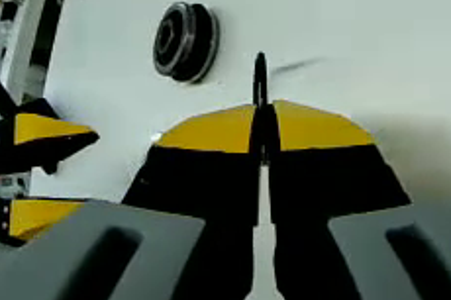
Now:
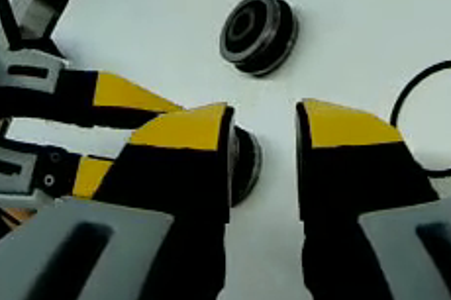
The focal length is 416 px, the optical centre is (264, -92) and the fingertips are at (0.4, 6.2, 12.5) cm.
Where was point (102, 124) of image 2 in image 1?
[39, 163]
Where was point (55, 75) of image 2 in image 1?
out of view
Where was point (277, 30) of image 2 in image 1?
[195, 34]
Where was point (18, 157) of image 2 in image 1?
out of view
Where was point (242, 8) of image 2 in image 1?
[164, 21]
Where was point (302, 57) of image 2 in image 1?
[226, 55]
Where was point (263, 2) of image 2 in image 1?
[180, 11]
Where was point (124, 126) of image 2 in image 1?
[57, 160]
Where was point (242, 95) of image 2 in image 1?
[186, 103]
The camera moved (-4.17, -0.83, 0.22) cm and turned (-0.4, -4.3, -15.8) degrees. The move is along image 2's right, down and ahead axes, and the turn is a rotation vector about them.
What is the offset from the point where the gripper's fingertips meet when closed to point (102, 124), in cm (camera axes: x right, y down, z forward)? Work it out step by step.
In image 1: (39, 163)
Lens distortion: too large to triangulate
Estimated depth ≈ 17.4 cm
Right of the camera ≈ -8.0 cm
Down from the camera ≈ 10.7 cm
Offset = (right, down, depth) - fingertips = (-8.0, 10.7, 17.4) - (0.4, 6.2, 12.5) = (-8.4, 4.5, 4.9) cm
Is that point where the fingertips would close? no
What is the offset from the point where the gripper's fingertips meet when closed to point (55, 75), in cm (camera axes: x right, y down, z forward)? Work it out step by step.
In image 1: out of view, so can't triangulate
Estimated depth ≈ 18.0 cm
Right of the camera ≈ -10.6 cm
Down from the camera ≈ 8.5 cm
Offset = (right, down, depth) - fingertips = (-10.6, 8.5, 18.0) - (0.4, 6.2, 12.5) = (-11.0, 2.3, 5.5) cm
Is that point where the fingertips would close? no
